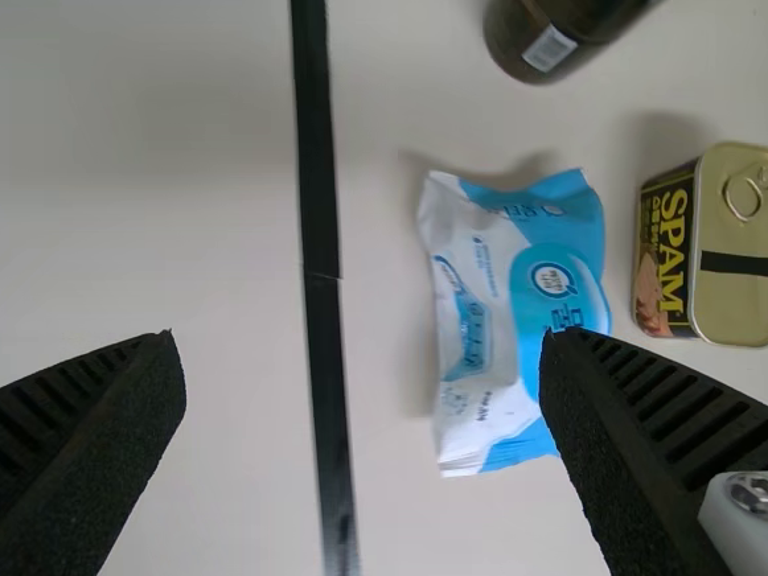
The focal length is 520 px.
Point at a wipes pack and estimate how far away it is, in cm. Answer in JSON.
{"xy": [509, 320], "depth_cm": 22.4}
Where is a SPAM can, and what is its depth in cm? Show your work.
Position in the image: (740, 247)
Opposite edges: (707, 341), (718, 144)
Size in pixels = √((718 − 707)² + (341 − 144)²) = 197 px
True size ≈ 9.8 cm
Depth = focal length × true size / size in pixels = 520 × 9.8 / 197 = 25.9 cm
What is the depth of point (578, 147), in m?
0.293
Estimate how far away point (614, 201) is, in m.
0.297
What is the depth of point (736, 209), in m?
0.258
